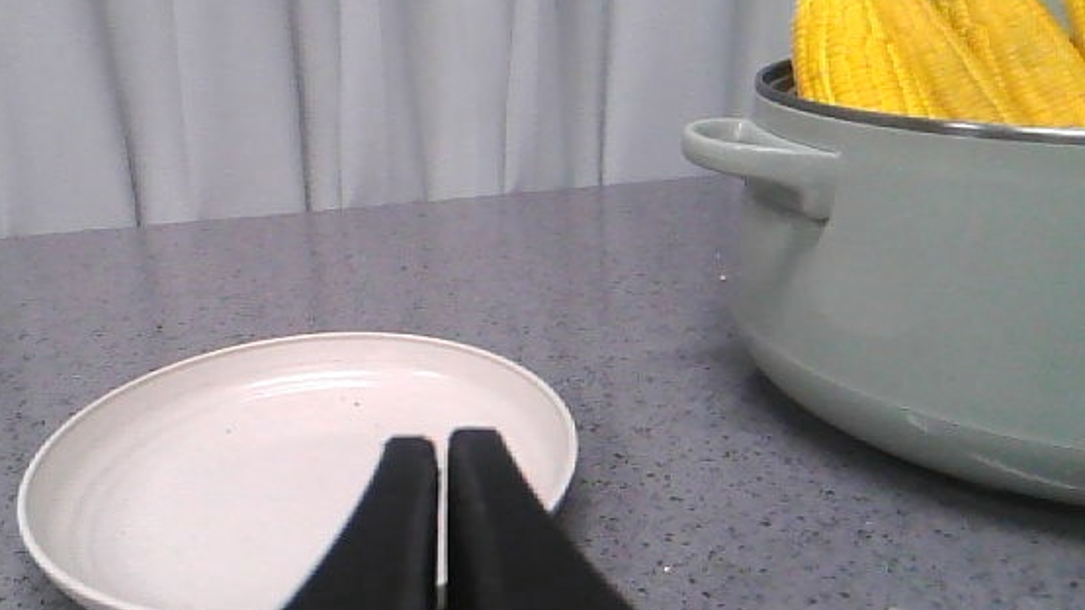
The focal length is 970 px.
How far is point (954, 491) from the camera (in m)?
0.352
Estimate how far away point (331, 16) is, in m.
0.738
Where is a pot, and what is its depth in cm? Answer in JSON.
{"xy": [910, 300], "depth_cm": 32.4}
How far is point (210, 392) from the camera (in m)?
0.426
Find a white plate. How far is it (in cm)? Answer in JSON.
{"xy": [192, 495], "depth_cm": 36.3}
